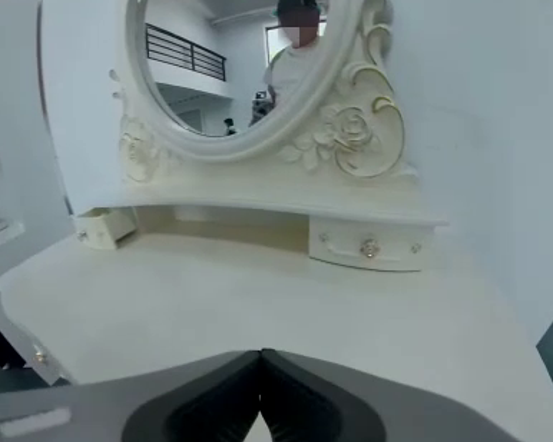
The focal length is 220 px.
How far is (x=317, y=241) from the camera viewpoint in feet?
1.09

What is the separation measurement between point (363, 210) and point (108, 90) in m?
0.71

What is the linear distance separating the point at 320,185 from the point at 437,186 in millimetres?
223

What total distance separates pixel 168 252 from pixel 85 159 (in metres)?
0.64

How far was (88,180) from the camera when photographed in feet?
2.22

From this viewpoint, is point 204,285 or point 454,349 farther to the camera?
point 204,285

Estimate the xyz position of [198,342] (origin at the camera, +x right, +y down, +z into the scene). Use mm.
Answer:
(-85, 131, 204)

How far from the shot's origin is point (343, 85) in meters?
0.34

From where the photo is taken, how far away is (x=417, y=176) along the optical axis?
14.10 inches

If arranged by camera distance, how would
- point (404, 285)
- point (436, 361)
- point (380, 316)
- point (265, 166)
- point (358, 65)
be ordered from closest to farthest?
point (436, 361)
point (380, 316)
point (404, 285)
point (358, 65)
point (265, 166)

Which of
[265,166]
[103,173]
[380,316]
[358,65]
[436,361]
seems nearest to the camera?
[436,361]

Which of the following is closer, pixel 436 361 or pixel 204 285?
pixel 436 361

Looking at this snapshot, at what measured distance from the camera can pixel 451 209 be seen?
0.36 m

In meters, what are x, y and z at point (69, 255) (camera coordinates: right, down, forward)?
(-0.496, 0.067, 0.390)

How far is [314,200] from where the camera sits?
1.064ft

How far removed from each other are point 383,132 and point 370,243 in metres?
0.19

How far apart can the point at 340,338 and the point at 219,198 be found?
0.28 meters

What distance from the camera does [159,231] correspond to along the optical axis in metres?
0.47

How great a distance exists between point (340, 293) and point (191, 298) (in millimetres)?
202

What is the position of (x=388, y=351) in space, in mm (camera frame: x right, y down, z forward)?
(117, 129, 183)

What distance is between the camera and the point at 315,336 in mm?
208

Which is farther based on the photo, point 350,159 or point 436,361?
point 350,159

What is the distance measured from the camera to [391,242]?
0.29 meters
